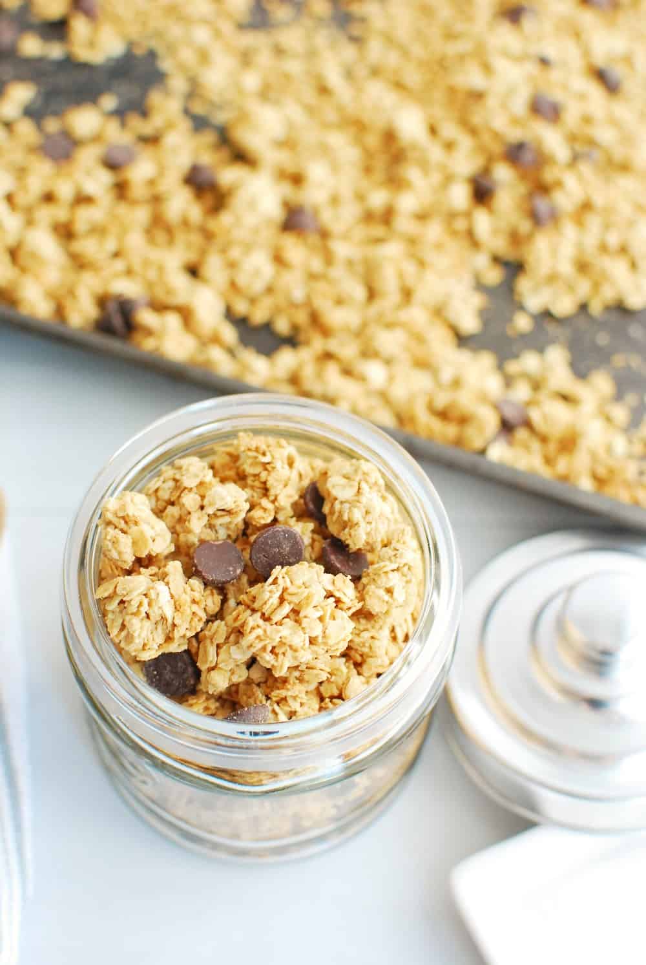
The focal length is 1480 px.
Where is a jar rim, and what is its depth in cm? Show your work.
Pixel: (271, 422)
Endpoints: (62, 578), (456, 558)
Apparent size = √((456 − 62)² + (578 − 558)²) = 395 px
Actual size ≈ 8.3 cm
Depth = focal length × actual size / apparent size = 1480 × 8.3 / 395 = 31.1 cm
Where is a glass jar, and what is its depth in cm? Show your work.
Pixel: (283, 757)
Endpoints: (252, 857), (275, 397)
Apparent size = √((275 − 252)² + (857 − 397)²) = 461 px
Actual size ≈ 9.8 cm
Depth = focal length × actual size / apparent size = 1480 × 9.8 / 461 = 31.5 cm
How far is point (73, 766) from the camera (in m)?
0.360
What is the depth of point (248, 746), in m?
0.288
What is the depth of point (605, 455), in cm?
40.6
